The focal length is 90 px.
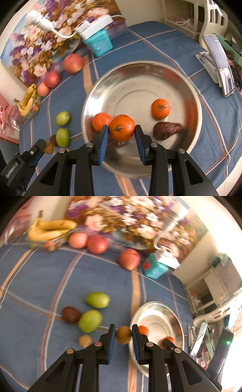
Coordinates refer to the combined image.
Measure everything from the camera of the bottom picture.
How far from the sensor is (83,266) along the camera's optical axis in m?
0.244

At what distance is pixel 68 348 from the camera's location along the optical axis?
0.148 m

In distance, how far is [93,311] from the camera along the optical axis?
0.588 ft

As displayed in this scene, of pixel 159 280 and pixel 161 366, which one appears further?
pixel 159 280

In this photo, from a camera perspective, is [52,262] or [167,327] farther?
[167,327]

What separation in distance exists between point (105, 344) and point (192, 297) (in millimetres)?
662

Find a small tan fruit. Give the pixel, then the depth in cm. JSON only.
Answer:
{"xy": [85, 340], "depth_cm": 15.7}

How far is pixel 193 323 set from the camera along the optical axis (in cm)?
40.8

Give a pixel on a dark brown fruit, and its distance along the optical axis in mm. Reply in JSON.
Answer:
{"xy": [71, 314], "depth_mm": 161}

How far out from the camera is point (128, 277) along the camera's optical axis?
0.994 ft

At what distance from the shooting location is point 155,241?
0.244 m

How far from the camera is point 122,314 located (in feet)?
0.782

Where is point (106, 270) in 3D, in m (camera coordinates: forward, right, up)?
(0.276, -0.050, 0.099)

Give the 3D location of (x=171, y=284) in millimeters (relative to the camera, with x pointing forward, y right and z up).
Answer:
(441, 257, 92)

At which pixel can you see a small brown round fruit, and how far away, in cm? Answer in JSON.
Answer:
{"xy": [123, 335], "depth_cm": 11.6}

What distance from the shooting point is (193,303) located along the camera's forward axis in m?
0.498

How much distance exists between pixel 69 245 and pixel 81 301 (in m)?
0.225

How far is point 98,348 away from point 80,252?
1.007ft

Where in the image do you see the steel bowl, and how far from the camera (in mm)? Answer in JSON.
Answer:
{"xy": [151, 312], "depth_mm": 280}

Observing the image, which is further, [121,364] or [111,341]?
[121,364]

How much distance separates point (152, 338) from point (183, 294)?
1.322ft
